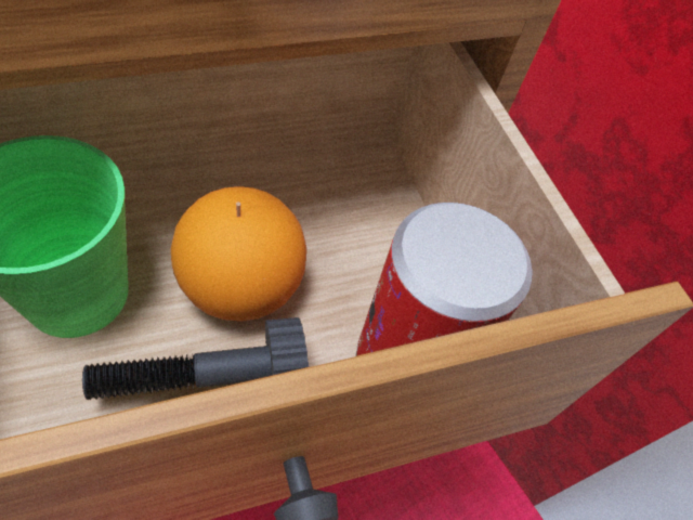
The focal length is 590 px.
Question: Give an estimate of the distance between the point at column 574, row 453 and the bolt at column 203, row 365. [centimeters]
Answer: approximately 99.7 cm

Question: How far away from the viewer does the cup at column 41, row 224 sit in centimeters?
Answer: approximately 35.2 cm

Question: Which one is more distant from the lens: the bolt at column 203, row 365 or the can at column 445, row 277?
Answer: the bolt

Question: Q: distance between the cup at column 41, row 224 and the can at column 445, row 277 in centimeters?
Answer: approximately 24.9 cm

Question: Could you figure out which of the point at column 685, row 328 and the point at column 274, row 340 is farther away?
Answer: the point at column 685, row 328

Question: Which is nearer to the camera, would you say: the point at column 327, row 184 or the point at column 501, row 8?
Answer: the point at column 501, row 8

